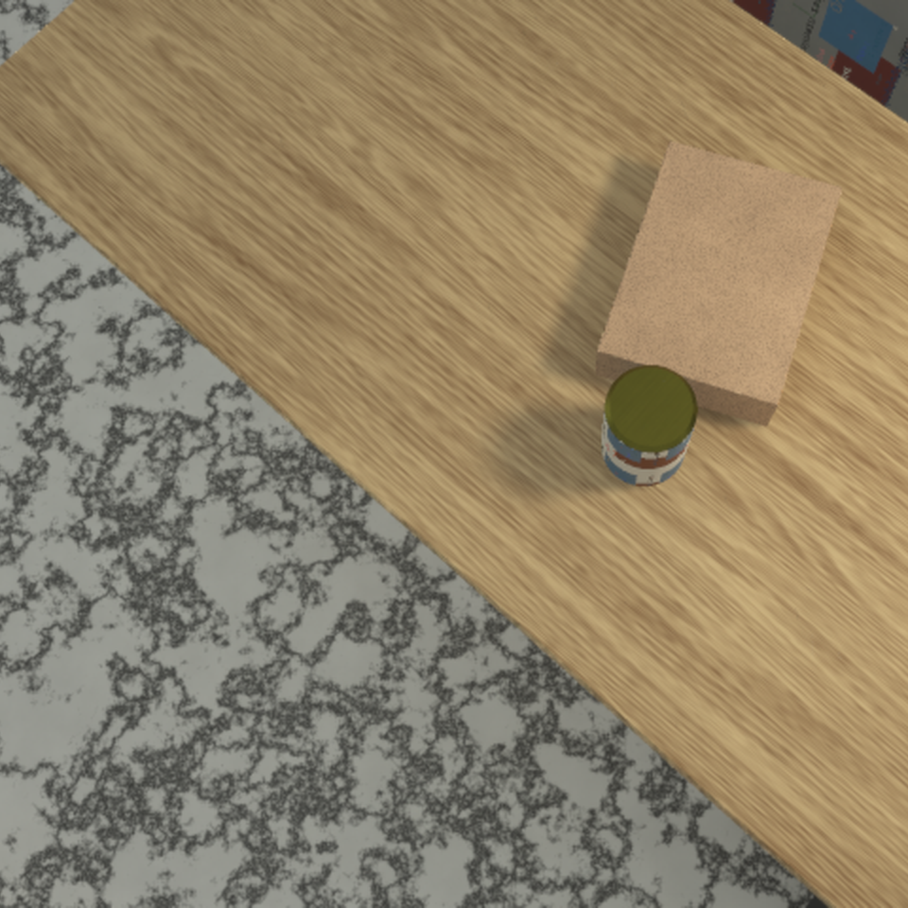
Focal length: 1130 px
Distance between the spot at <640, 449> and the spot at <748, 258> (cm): 22
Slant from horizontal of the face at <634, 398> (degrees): 0
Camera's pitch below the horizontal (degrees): 72
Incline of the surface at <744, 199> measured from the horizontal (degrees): 0
